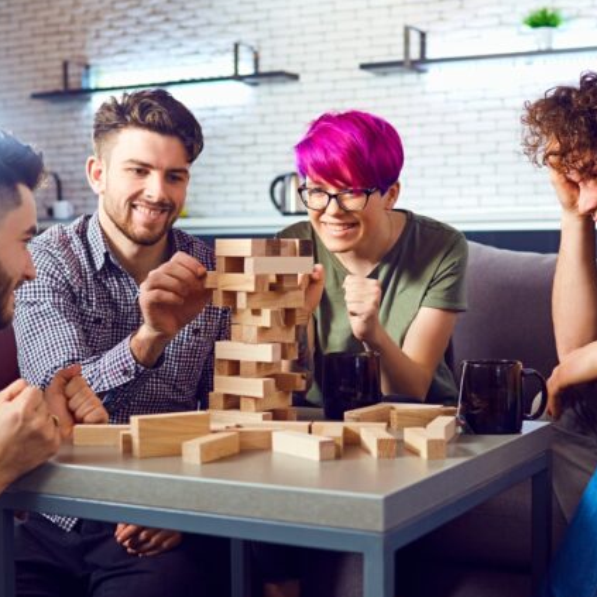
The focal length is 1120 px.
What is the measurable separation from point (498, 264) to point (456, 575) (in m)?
0.93

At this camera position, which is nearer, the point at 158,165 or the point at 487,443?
the point at 487,443

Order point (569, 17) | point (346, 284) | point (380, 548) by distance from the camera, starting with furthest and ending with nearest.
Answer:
point (569, 17) > point (346, 284) > point (380, 548)

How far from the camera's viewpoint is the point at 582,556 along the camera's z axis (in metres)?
1.56

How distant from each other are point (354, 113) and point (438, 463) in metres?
1.18

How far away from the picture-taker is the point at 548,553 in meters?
1.90

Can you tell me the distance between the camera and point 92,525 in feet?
6.88

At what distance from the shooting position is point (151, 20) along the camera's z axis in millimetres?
8640

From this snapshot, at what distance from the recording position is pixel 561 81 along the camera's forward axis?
7078mm

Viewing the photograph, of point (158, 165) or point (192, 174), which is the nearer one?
point (158, 165)

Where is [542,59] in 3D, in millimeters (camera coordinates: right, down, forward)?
(1548, -1512, 7094)

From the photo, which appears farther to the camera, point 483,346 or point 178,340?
point 483,346

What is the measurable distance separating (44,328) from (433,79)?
578 cm

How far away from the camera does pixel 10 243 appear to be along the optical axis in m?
1.58

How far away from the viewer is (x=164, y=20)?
8585mm

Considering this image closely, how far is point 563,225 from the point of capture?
7.49 feet

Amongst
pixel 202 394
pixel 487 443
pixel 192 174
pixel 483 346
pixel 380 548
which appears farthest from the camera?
pixel 192 174

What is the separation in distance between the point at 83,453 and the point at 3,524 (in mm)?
147

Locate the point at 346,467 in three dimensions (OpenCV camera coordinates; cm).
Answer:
(6, 21, 137)

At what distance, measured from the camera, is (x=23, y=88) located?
365 inches

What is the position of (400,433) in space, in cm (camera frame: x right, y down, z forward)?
(15, 20, 162)

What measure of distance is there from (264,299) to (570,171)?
784 mm

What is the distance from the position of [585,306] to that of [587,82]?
0.45m
